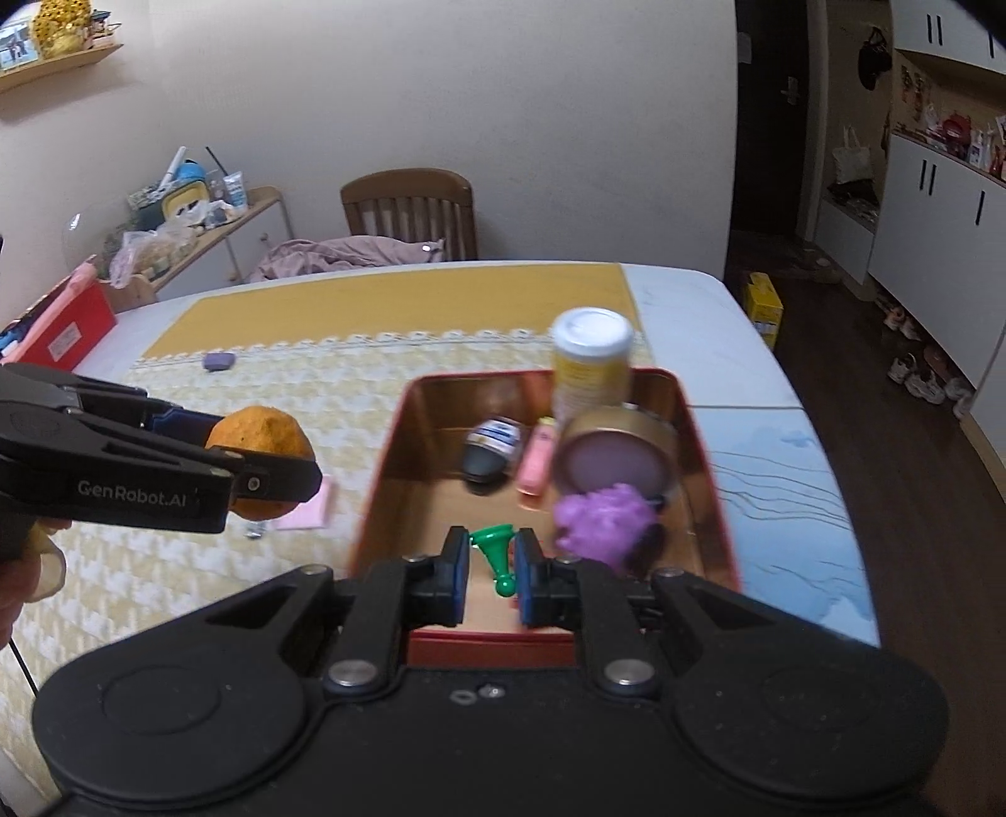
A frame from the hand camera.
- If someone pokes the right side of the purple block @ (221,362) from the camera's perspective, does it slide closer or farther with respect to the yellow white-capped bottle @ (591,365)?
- farther
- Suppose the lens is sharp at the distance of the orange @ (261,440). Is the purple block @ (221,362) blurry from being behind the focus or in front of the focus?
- behind the focus
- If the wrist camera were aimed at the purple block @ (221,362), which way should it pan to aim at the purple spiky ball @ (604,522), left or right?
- right
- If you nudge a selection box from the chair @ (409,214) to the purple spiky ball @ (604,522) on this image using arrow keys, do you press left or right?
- right
